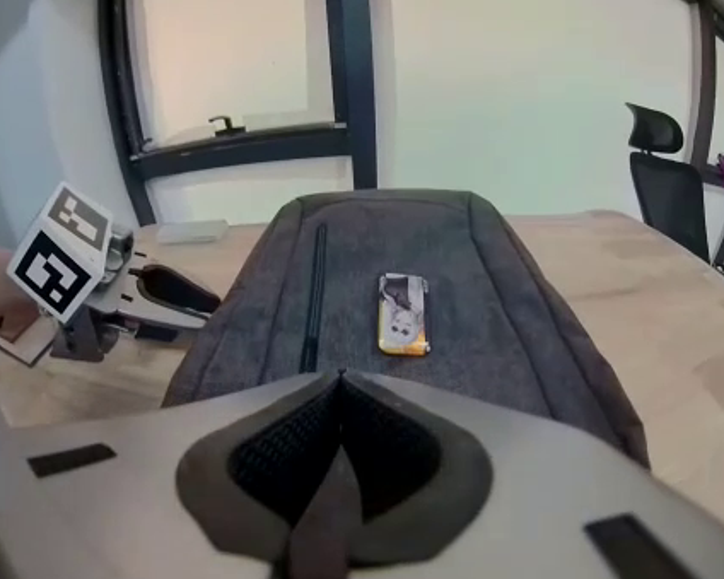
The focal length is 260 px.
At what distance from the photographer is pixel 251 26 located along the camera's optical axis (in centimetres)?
50.2

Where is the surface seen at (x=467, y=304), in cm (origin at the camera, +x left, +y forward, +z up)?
(-9.6, 23.1, -1.6)

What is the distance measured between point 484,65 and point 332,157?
57.0cm

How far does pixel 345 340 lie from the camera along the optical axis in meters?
0.216

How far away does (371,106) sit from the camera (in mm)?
598

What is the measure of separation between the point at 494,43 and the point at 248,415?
996 millimetres

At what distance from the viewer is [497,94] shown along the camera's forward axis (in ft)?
2.019

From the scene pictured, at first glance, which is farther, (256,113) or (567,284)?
(256,113)

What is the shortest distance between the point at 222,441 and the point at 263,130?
2.903 feet

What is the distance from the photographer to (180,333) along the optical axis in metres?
0.208

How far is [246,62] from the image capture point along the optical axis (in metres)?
0.575

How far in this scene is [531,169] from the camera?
0.746 meters

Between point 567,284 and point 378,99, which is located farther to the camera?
point 378,99

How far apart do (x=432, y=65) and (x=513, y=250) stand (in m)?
0.693

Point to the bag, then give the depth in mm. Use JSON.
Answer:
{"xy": [485, 299], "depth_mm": 230}

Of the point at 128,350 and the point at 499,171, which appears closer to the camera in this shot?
the point at 128,350

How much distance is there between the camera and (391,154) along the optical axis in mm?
753

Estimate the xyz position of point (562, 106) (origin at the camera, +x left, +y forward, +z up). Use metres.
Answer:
(-0.688, 0.606, 0.574)
